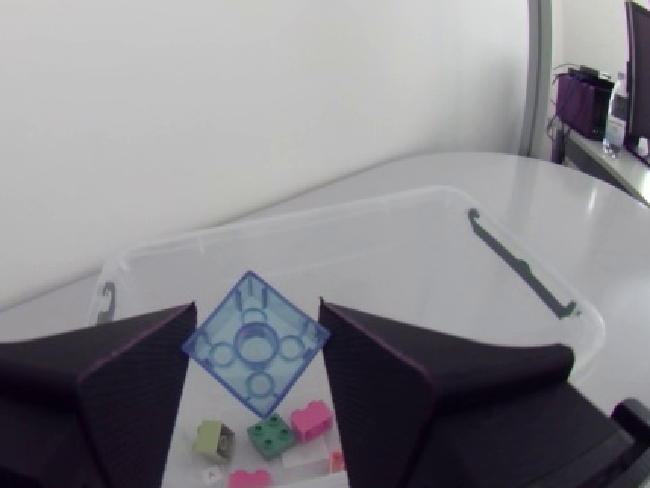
<question>camera to the container at [285, 226] longer than camera to the translucent blue brick at [255, 346]? (Y/N)</question>
<answer>Y</answer>
<question>Compared with the green brick at [271, 435], is the spot at pixel [305, 485] closer to the camera? (Y/N)</question>
<answer>Y</answer>
<question>I'd like to know the distance between the green brick at [271, 435] and the spot at pixel [128, 305]. I need it in mm.</question>
<answer>161</answer>
<question>What is the depth value of the spot at pixel [200, 200]? I need it in mm.</question>
<answer>536</answer>
<question>Which one is more in the foreground, the spot at pixel [240, 117] or the spot at pixel [314, 259]?</question>
<answer>spot at pixel [314, 259]</answer>
<question>What is the depth value of the spot at pixel [490, 288]? I need it in mm.</question>
<answer>248</answer>
<question>For my depth test, please say which of the spot at pixel [128, 305] and the spot at pixel [232, 314] is the farther object.</question>
<answer>spot at pixel [128, 305]</answer>
<question>What's the distance between the container at [285, 226] and the translucent blue brick at [255, 346]? I need it in mm.</question>
<answer>160</answer>
